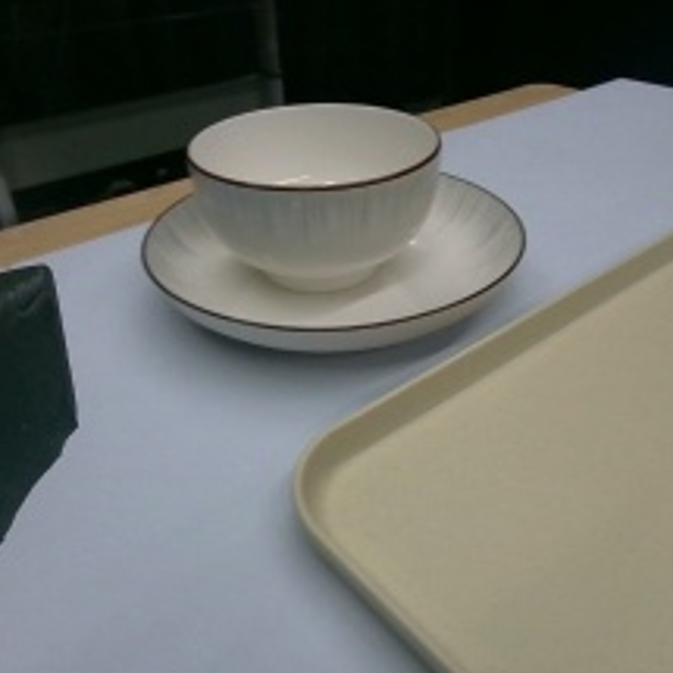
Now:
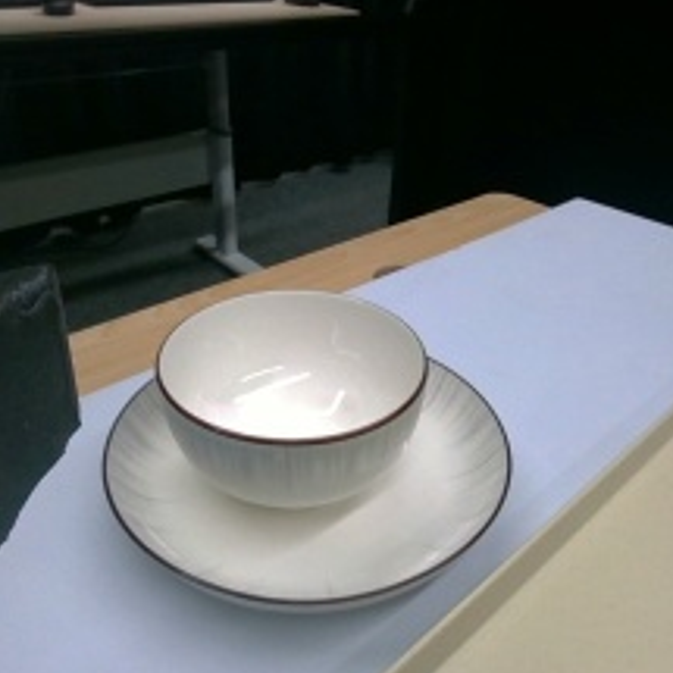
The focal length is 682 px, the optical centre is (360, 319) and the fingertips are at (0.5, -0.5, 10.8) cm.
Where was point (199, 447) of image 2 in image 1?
[225, 210]
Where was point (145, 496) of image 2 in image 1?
[186, 283]
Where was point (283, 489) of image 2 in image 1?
[301, 240]
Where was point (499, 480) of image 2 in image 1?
[511, 255]
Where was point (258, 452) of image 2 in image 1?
[276, 202]
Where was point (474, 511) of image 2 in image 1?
[485, 276]
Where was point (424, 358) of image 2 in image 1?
[437, 140]
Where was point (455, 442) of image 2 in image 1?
[475, 245]
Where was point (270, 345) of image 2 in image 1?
[296, 143]
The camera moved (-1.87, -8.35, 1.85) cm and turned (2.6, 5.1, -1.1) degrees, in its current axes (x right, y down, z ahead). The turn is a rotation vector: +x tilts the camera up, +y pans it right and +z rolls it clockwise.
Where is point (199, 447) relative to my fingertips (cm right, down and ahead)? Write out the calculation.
In image 1: (225, 210)
Lens distortion: small
Without the rotation = (225, 210) rotated by (-2.6, -5.1, 1.1) degrees = (164, 236)
Shift in y = 236 − 447 = -211 px
Pixels from centre = 236 − 319 = -83 px
Depth = (focal length × move down − pixels from centre × move ahead) / shift = (682 × (-8.35) − (-83) × 1.85) / (-211) = (-5694.7 − (-153.55)) / (-211) = -5541.15 / (-211) = 26.3 cm
Right of the camera = (x − centre x) × depth / focal length = (199 − 360) × 26.3 / 682 = -6.2 cm
Down from the camera = (y − centre y) × depth / focal length = (447 − 319) × 26.3 / 682 = 4.9 cm
From the fingertips = (right, down, depth) − fingertips = (-6.2, 4.9, 26.3) − (0.5, -0.5, 10.8) = (-6.7, 5.4, 15.5) cm
Would closing now pinch that exact spot? no
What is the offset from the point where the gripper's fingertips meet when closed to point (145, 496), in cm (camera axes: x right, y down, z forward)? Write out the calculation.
In image 1: (186, 283)
Lens distortion: small
Without the rotation = (186, 283) rotated by (-2.6, -5.1, 1.1) degrees = (120, 309)
Shift in y = 309 − 496 = -187 px
Pixels from centre = 309 − 319 = -10 px
Depth = (focal length × move down − pixels from centre × move ahead) / shift = (682 × (-8.35) − (-10) × 1.85) / (-187) = (-5694.7 − (-18.5)) / (-187) = -5676.2 / (-187) = 30.4 cm
Right of the camera = (x − centre x) × depth / focal length = (145 − 360) × 30.4 / 682 = -9.6 cm
Down from the camera = (y − centre y) × depth / focal length = (496 − 319) × 30.4 / 682 = 7.9 cm
From the fingertips = (right, down, depth) − fingertips = (-9.6, 7.9, 30.4) − (0.5, -0.5, 10.8) = (-10.1, 8.4, 19.6) cm
Would closing now pinch that exact spot? no
